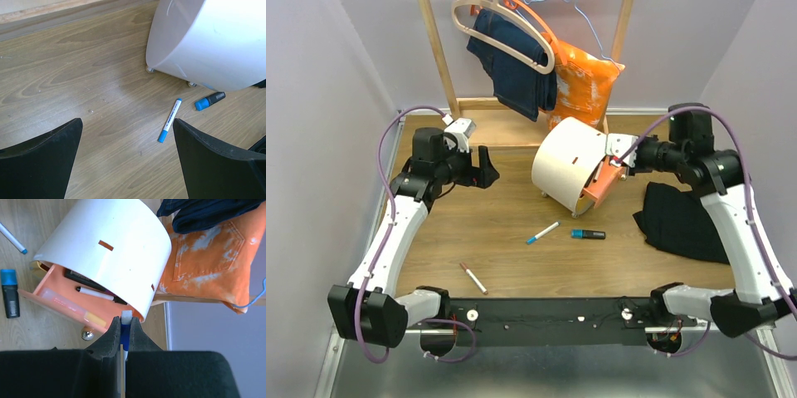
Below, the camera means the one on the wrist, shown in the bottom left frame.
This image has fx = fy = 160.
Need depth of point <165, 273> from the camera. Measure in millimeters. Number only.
447
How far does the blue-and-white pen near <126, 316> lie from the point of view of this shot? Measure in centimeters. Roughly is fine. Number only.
13
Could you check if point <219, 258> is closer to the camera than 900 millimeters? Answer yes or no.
Yes.
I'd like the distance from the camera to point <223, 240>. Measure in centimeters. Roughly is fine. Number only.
36
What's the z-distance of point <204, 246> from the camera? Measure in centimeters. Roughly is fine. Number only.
40
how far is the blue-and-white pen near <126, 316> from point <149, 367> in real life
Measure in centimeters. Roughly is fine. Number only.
10
